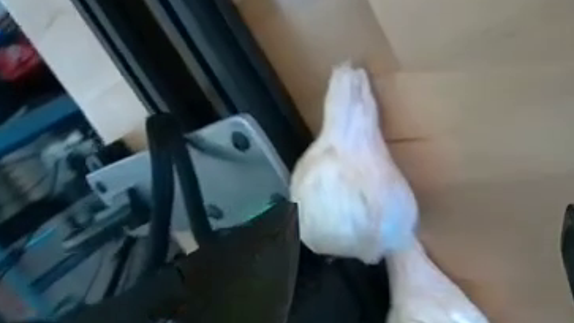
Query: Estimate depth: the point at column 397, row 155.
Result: about 19.4 cm
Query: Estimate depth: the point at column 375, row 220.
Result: about 18.1 cm
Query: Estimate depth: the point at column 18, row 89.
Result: about 188.1 cm
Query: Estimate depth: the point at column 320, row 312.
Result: about 20.4 cm
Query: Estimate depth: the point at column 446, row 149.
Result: about 17.7 cm
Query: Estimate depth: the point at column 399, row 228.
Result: about 18.6 cm
